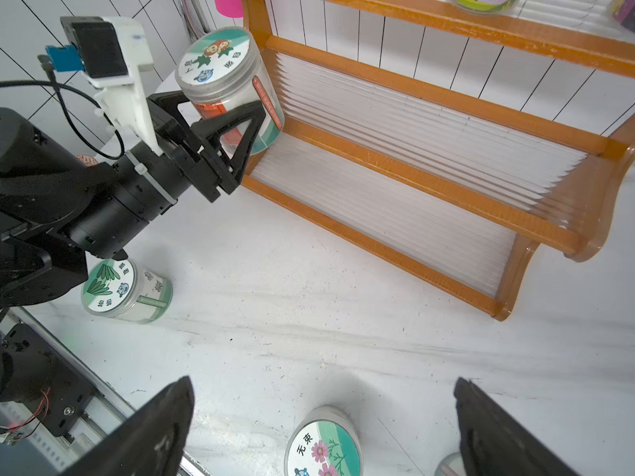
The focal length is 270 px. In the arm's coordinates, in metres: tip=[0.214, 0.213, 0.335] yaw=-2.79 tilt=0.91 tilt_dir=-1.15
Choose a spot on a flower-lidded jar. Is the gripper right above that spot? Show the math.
Flower-lidded jar: pixel (325, 453)
Where the gripper would land: (341, 386)
Offset right in the image ≈ -0.017 m
Offset up in the image ≈ -0.058 m
Image right, in the arm's axes = (cos(yaw), sin(yaw)) = (cos(-2.79), sin(-2.79)) = (-0.939, -0.344)
Image up, in the arm's axes = (-sin(yaw), cos(yaw)) = (0.344, -0.939)
Move = offset right * image right + offset up * image up = -0.017 * (-0.939, -0.344) + (-0.058) * (0.344, -0.939) = (-0.004, 0.060) m
Goal = tip + move = (0.214, 0.213) + (-0.004, 0.060) = (0.210, 0.273) m
Length of the move = sqrt((-0.004)^2 + 0.060^2) = 0.060 m
Lined up (within 0.02 m)? 0.060 >= 0.02, so no
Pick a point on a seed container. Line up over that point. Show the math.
Seed container: pixel (220, 59)
Where the gripper would land: (341, 386)
Offset right in the image ≈ -0.112 m
Offset up in the image ≈ 0.276 m
Image right, in the arm's axes = (cos(yaw), sin(yaw)) = (cos(-2.79), sin(-2.79)) = (-0.939, -0.344)
Image up, in the arm's axes = (-sin(yaw), cos(yaw)) = (0.344, -0.939)
Move = offset right * image right + offset up * image up = -0.112 * (-0.939, -0.344) + 0.276 * (0.344, -0.939) = (0.200, -0.221) m
Goal = tip + move = (0.214, 0.213) + (0.200, -0.221) = (0.414, -0.008) m
Length of the move = sqrt(0.200^2 + (-0.221)^2) = 0.298 m
Already lined up (within 0.02 m)? 0.298 >= 0.02, so no
